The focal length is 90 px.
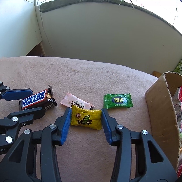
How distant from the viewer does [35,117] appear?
0.307 ft

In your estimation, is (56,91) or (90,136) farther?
(56,91)

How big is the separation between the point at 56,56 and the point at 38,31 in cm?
27.2

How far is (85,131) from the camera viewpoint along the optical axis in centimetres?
10.8

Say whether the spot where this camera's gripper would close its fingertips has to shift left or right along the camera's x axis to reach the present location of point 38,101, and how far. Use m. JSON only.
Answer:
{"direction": "left", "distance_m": 0.066}

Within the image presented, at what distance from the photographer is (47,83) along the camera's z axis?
0.147 metres

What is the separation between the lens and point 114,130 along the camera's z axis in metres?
0.074

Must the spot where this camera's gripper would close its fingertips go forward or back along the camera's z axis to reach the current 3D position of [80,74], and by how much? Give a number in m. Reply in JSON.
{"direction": "forward", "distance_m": 0.032}

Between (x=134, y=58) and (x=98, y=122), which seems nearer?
(x=98, y=122)

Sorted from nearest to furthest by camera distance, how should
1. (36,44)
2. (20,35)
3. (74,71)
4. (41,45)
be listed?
(74,71)
(20,35)
(36,44)
(41,45)

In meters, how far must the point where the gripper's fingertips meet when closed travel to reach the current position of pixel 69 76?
0.074

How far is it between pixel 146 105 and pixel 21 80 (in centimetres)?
26.1

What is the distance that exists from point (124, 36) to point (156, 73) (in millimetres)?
416

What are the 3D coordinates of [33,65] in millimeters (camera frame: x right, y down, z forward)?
(-144, -63, 173)

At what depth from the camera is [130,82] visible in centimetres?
15.6

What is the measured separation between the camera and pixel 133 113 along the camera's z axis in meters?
0.123

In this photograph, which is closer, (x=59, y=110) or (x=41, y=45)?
(x=59, y=110)

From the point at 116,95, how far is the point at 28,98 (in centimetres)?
13.9

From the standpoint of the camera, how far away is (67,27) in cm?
42.6

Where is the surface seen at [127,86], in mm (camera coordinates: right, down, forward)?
(67, -7, 150)

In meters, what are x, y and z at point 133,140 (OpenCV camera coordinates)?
(0.042, 0.048, 0.066)

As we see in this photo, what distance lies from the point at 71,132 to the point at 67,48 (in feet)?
1.993

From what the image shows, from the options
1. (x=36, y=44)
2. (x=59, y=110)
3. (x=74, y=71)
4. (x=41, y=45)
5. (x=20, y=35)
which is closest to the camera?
(x=59, y=110)

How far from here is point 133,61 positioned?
56.7cm

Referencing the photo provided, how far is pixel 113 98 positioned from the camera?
0.427 feet

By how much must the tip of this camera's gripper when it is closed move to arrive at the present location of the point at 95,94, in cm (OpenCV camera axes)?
(1.5, -2.8, 1.1)

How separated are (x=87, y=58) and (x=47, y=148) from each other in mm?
643
